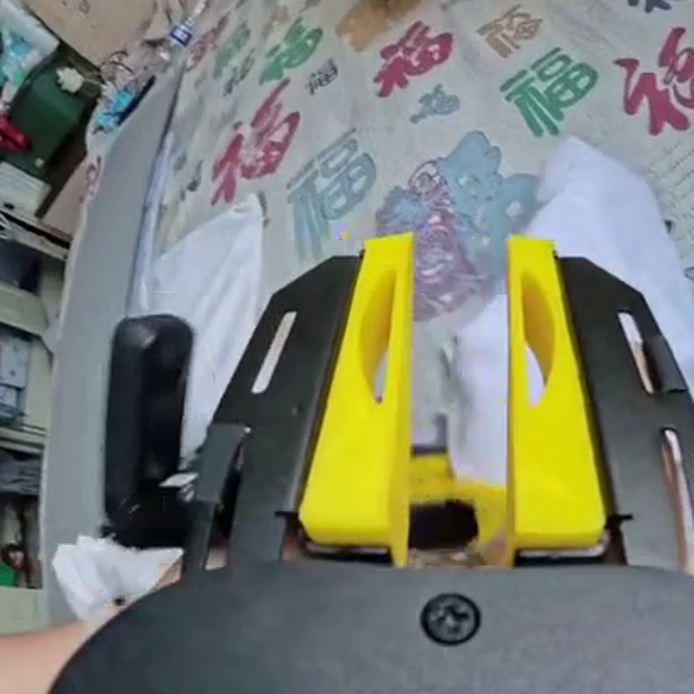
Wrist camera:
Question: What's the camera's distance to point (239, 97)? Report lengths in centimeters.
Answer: Maybe 82.4 cm.

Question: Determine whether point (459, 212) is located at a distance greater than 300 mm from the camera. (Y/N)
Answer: Y

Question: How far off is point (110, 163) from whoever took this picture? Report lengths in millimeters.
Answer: Maybe 1356 mm.

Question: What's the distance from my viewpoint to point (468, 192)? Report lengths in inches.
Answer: That's 16.6 in.

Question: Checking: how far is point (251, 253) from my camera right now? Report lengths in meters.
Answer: 0.612 m or so.

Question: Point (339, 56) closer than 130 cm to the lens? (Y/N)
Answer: Y

